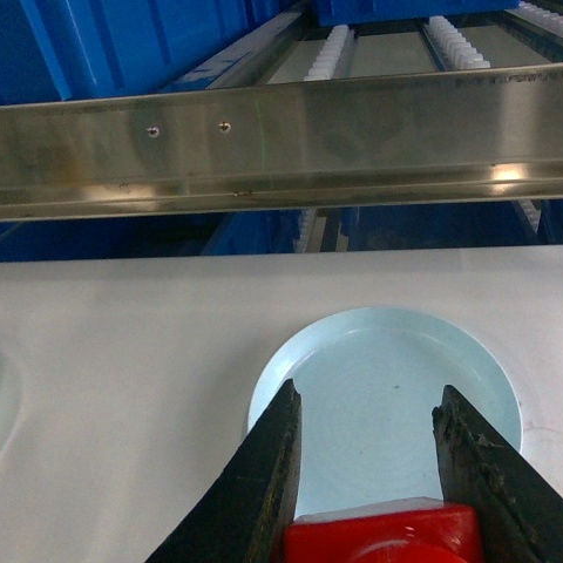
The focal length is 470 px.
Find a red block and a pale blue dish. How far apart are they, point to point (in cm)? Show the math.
Red block: at (381, 534), depth ≈ 6.9 cm
Pale blue dish: at (463, 377), depth ≈ 35.6 cm
Gap across the image ≈ 10.2 cm
Depth gap = 35.6 - 6.9 = 28.7 cm
Distance = √(gap across the image² + depth gap²) = √(10.2² + 28.7²) = 30.5 cm
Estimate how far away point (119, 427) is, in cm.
35.8
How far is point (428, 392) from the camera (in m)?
0.350
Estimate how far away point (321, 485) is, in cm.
30.9
